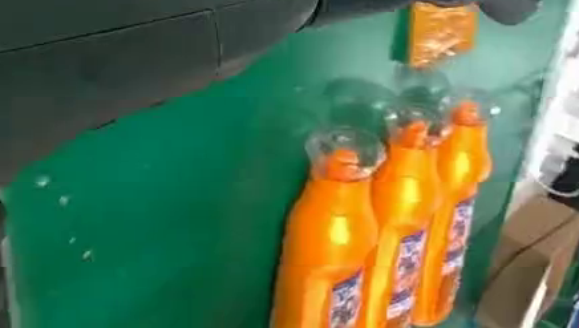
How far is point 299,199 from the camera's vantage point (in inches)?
18.35

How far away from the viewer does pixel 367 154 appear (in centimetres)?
45.5

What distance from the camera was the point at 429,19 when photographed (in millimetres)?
513

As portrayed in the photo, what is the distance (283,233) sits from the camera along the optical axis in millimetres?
503

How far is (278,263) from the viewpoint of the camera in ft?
1.700
